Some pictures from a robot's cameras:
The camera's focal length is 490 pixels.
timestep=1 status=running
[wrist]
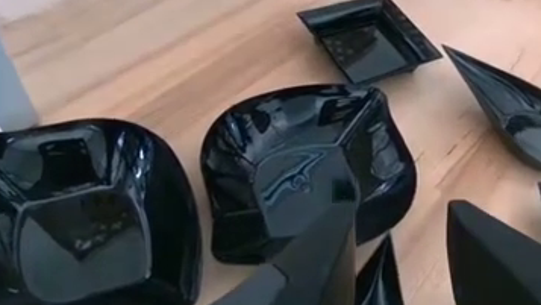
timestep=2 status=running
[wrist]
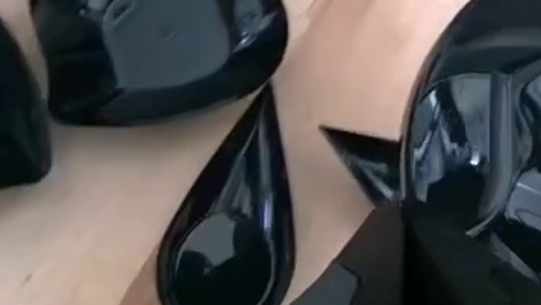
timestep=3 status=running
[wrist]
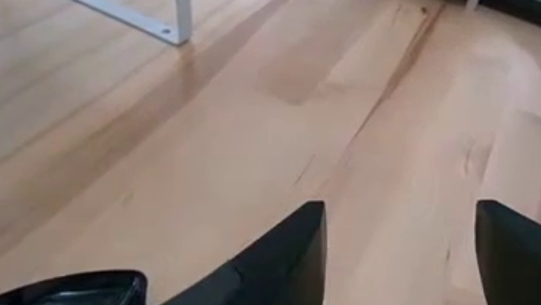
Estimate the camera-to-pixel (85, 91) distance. ~14.3 inches
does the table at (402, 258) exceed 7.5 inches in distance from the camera yes
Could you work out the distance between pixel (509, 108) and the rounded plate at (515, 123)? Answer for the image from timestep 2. ~0.2 inches
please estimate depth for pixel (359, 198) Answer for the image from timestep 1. ~8.6 inches
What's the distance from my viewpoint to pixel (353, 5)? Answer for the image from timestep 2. ~9.5 inches
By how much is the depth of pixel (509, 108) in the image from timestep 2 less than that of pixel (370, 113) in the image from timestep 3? 9.5 inches
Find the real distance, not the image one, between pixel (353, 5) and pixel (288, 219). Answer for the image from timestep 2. ~4.5 inches
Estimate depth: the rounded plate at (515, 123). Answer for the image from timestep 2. ~5.0 inches
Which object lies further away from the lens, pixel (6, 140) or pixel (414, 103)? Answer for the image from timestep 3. pixel (414, 103)
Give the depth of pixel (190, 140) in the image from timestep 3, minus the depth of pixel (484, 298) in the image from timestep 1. 10.1 inches
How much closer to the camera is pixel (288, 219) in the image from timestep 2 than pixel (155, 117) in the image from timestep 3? 6.0 inches
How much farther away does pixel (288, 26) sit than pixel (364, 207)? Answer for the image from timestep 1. ~3.8 inches
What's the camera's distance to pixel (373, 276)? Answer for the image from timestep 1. ~7.2 inches
